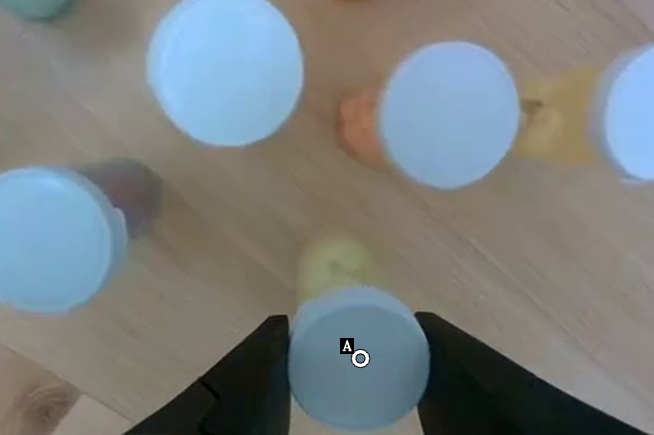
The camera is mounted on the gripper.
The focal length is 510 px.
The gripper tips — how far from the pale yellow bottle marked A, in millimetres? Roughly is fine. 20
